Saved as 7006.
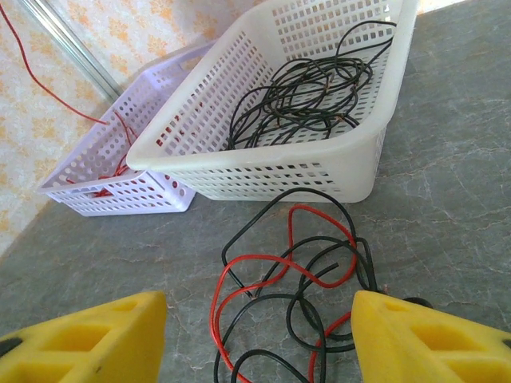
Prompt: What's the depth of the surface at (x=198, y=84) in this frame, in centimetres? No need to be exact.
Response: 40 centimetres

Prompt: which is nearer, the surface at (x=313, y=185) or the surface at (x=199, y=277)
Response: The surface at (x=313, y=185)

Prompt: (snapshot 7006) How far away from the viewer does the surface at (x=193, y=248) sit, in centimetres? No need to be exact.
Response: 34 centimetres

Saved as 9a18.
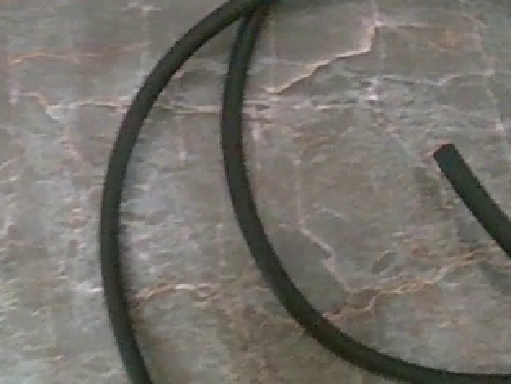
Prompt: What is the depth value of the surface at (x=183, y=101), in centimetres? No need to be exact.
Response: 10 centimetres

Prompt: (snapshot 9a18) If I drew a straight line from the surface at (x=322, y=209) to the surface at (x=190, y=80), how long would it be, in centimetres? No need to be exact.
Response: 3 centimetres

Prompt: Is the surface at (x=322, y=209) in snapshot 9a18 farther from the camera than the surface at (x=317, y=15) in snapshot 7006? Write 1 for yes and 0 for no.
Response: 0

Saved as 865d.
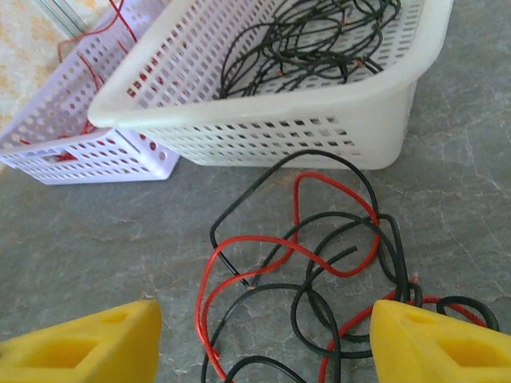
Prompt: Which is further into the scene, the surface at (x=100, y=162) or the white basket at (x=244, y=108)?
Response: The surface at (x=100, y=162)

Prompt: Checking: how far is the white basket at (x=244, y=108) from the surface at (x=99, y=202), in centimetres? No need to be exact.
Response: 28 centimetres

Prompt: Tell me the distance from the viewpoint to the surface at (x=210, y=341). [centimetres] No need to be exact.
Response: 23 centimetres

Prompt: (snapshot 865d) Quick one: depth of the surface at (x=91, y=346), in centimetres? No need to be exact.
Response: 7 centimetres

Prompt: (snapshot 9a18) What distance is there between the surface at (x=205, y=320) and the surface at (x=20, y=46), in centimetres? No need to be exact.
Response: 6 centimetres

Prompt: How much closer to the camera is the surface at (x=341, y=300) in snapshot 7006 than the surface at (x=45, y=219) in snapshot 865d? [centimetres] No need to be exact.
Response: 21 centimetres

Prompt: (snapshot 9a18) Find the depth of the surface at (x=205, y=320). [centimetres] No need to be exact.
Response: 10 centimetres

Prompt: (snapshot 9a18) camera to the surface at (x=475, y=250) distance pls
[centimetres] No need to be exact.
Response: 10 centimetres

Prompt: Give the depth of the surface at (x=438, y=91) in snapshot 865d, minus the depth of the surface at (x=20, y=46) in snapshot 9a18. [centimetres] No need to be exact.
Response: 16 centimetres

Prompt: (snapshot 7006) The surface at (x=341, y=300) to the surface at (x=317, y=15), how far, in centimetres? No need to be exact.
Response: 40 centimetres

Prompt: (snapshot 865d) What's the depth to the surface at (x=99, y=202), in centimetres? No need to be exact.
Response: 40 centimetres

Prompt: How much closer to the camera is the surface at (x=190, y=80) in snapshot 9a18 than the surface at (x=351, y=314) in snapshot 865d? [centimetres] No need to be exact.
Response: 10 centimetres

